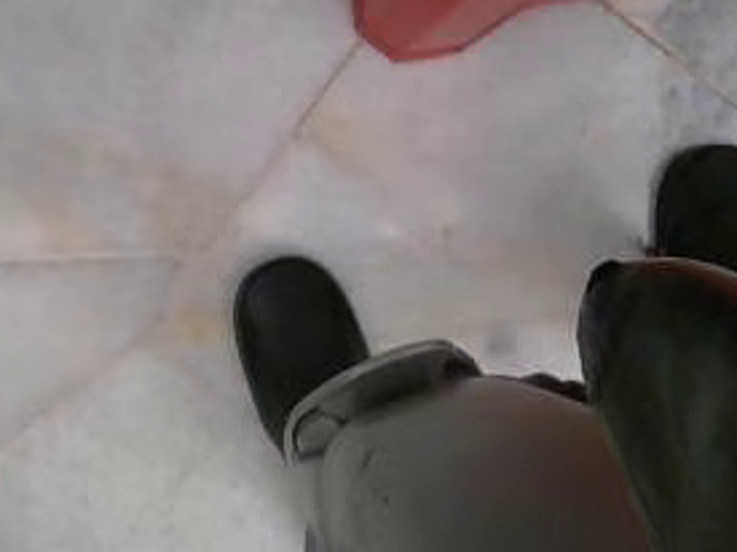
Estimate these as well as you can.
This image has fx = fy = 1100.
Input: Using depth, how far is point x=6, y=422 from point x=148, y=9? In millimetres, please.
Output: 254 millimetres
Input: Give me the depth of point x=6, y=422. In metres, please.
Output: 0.613 metres
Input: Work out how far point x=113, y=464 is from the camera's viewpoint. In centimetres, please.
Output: 62.5 centimetres
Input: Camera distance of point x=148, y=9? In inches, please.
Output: 23.9 inches
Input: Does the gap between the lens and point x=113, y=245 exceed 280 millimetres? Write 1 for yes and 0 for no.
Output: 1
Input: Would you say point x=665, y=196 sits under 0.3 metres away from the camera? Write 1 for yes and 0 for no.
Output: 0
